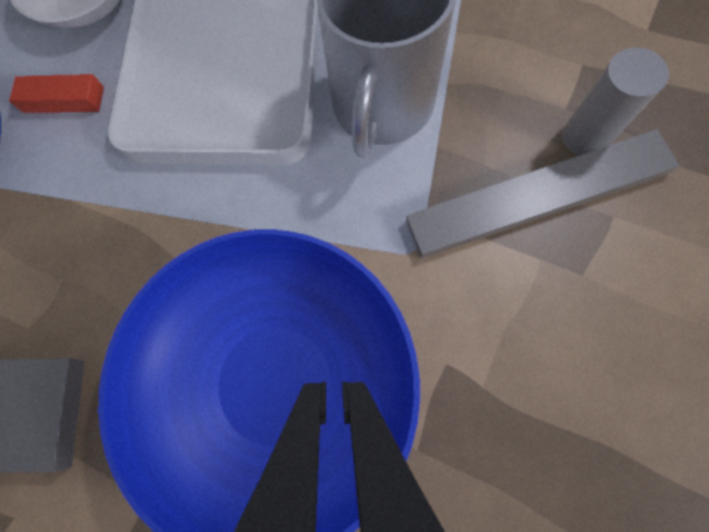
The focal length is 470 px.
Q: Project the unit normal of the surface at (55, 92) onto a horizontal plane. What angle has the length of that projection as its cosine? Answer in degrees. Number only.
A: 87
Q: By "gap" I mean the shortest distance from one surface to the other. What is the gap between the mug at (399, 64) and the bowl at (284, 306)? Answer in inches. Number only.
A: 2.6
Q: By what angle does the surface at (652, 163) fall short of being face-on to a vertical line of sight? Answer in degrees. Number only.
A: 0
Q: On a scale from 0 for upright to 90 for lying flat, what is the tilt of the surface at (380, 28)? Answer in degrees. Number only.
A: 0
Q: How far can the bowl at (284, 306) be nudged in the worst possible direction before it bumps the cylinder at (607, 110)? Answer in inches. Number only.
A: 7.2
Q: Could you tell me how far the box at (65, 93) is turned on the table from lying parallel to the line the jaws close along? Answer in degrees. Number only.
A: 4
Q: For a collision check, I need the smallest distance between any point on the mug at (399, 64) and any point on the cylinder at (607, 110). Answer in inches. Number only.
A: 3.9
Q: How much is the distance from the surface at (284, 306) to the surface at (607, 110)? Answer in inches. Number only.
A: 9.8
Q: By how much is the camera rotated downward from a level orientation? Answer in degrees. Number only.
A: 75
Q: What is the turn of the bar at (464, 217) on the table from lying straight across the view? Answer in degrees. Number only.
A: 19
